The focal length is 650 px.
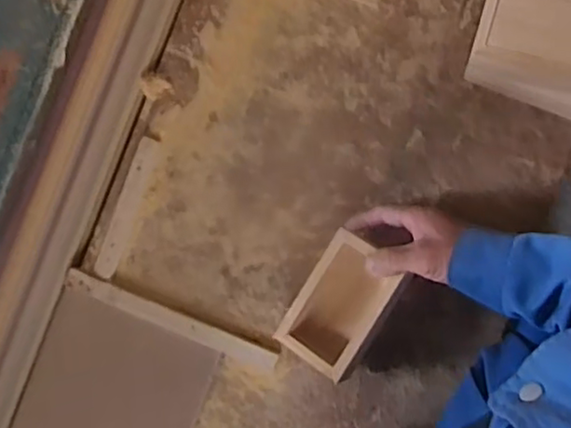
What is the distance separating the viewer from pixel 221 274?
2.266 feet

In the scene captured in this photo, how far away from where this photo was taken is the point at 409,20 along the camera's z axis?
67.3 centimetres

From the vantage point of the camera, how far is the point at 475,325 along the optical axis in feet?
2.092

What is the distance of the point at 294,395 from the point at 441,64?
0.374 meters

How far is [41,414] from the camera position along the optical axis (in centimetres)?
70.6

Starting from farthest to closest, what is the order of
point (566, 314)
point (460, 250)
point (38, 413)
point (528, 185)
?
point (38, 413) → point (528, 185) → point (460, 250) → point (566, 314)

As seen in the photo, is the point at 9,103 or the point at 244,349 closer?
the point at 9,103

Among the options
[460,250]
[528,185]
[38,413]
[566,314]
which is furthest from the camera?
[38,413]

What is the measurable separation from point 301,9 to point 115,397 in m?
0.457

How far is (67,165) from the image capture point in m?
0.641

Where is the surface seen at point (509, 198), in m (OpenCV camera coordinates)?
(0.226, -0.016, 0.643)

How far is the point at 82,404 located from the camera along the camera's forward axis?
70.3 centimetres

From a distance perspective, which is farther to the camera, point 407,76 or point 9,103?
point 407,76

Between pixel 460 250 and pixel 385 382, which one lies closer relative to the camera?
pixel 460 250

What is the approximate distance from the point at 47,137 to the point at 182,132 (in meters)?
0.157

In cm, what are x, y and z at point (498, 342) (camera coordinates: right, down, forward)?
(20.9, 12.6, 62.5)

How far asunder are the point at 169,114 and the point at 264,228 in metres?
0.161

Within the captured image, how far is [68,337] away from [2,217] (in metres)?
0.181

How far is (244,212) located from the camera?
2.270ft

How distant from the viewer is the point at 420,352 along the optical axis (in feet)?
2.143

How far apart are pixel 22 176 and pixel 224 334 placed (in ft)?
0.825

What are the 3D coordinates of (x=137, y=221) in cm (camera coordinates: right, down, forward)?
(-15.7, 0.8, 70.5)

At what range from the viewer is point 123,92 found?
68.1 cm
